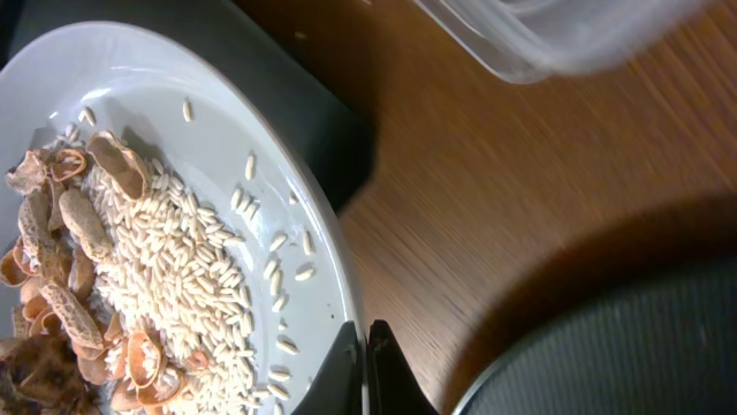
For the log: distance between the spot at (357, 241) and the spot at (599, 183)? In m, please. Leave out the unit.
0.141
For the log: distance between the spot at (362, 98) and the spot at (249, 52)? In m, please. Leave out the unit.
0.071
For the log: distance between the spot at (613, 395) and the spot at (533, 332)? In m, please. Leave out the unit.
0.062
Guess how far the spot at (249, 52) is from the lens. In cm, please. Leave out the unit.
21.4
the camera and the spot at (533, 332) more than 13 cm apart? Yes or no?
yes
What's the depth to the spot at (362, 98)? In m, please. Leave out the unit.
0.212
